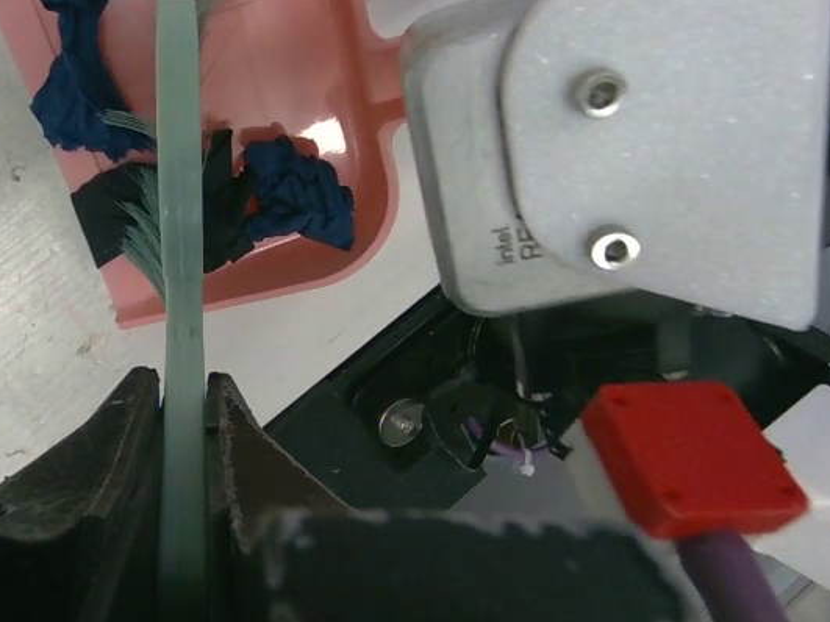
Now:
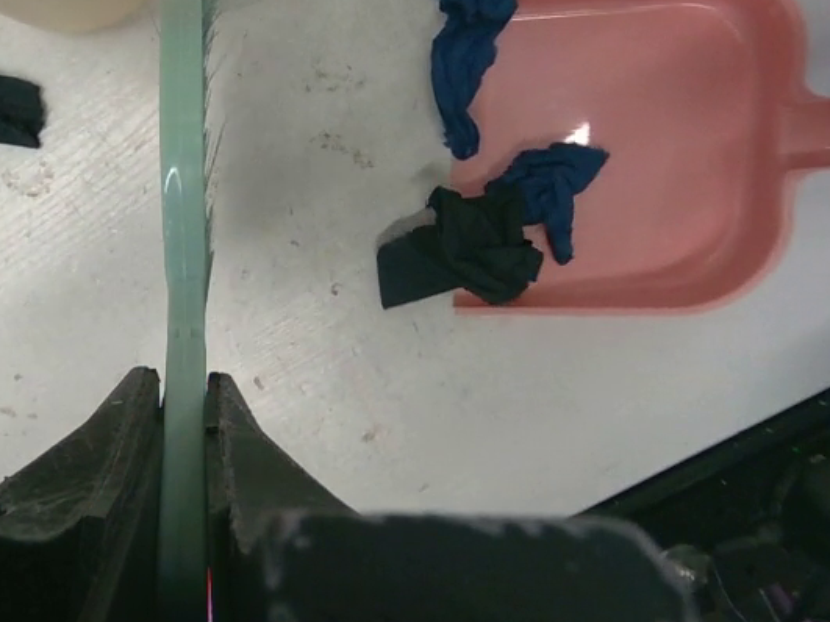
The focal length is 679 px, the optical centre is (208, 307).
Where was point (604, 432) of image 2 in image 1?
[327, 302]
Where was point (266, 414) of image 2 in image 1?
out of view
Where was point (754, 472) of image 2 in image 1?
[454, 319]
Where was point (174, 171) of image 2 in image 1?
moved
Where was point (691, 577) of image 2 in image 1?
[410, 427]
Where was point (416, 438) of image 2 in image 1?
[139, 341]
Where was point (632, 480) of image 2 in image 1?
[355, 346]
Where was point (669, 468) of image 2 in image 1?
[386, 327]
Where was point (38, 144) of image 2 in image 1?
out of view
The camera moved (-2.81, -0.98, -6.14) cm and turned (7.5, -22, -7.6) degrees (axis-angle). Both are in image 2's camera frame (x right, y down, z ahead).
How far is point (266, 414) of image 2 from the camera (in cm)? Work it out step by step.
In image 1: out of view, so can't triangulate
Depth ≈ 35.8 cm
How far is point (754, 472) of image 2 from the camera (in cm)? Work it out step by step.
In image 1: (454, 319)
Lens distortion: too large to triangulate
Depth ≈ 34.8 cm
